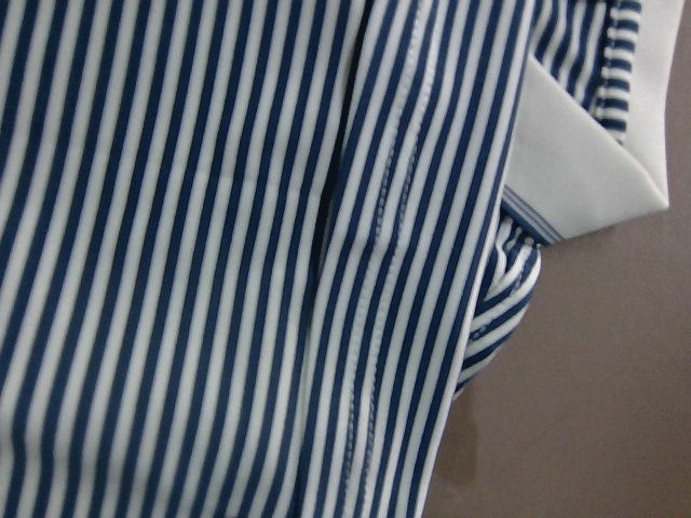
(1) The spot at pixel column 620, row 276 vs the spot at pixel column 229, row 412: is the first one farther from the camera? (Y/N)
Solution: Y
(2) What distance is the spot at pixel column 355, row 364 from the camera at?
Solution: 6 inches or so.
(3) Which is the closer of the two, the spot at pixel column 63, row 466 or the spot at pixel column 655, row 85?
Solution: The spot at pixel column 63, row 466 is nearer the lens.
